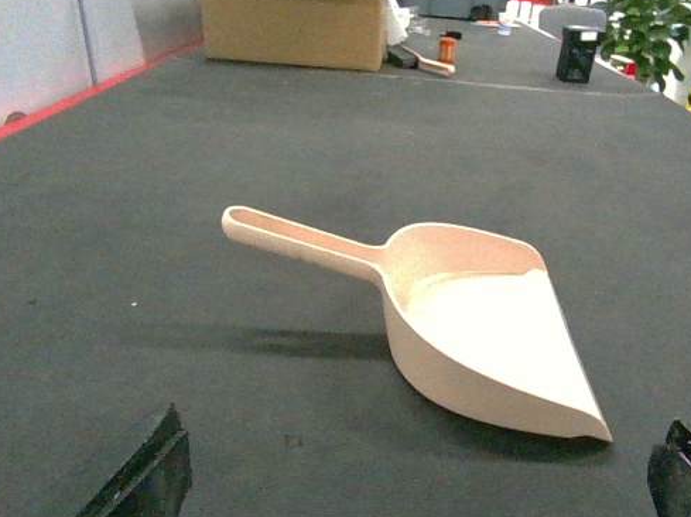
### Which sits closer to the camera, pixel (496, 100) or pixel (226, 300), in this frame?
pixel (226, 300)

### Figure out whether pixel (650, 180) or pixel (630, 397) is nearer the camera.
pixel (630, 397)

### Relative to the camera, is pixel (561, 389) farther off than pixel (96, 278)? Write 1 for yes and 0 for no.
0

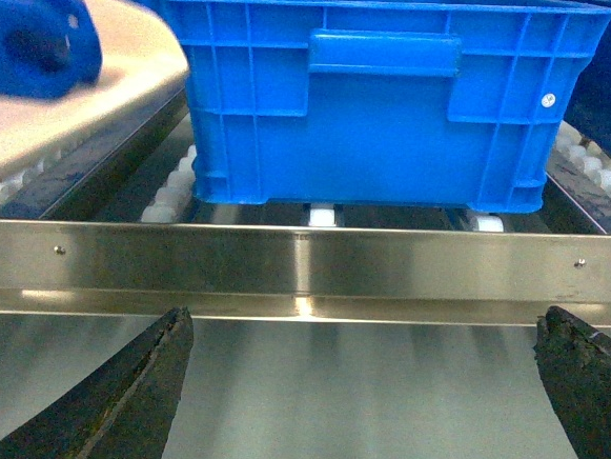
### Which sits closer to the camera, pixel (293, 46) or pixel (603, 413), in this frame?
pixel (603, 413)

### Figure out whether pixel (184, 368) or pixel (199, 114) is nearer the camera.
pixel (184, 368)

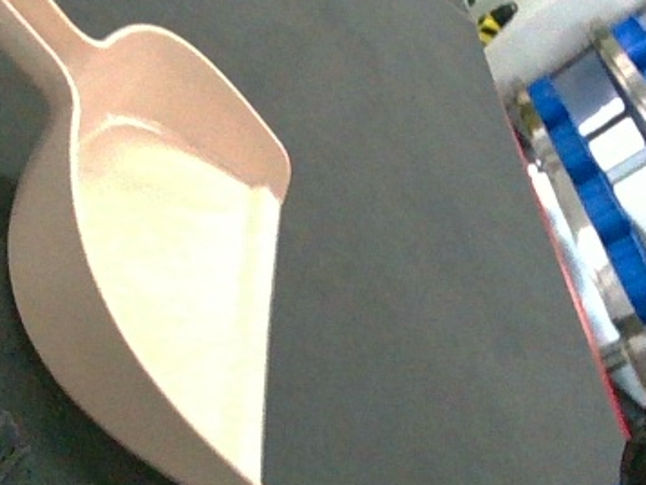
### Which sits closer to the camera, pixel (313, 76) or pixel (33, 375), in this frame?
pixel (33, 375)

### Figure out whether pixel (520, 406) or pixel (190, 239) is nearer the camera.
pixel (190, 239)

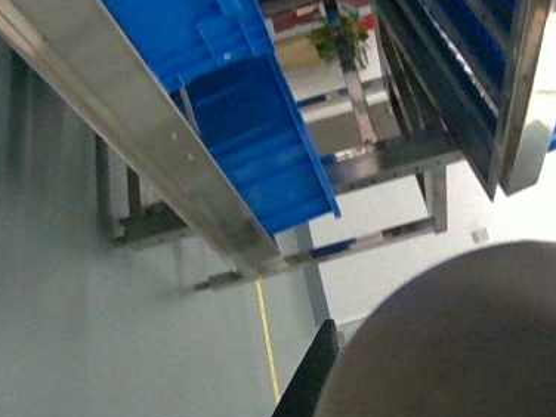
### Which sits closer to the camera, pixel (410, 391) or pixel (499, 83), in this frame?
pixel (410, 391)

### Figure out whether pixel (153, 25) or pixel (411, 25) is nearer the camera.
pixel (153, 25)

